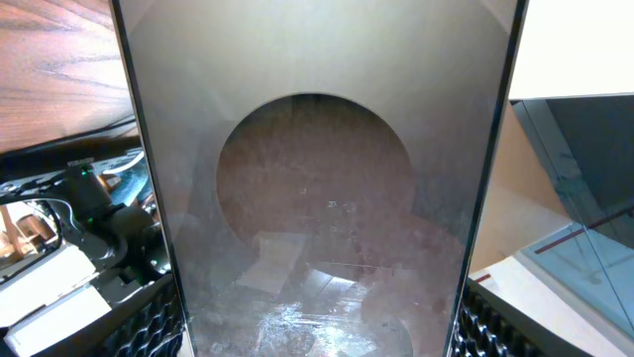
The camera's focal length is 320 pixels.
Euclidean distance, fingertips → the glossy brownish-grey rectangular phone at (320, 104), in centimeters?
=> 5.6
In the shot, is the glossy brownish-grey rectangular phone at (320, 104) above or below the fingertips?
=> above
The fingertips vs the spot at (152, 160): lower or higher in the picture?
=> lower
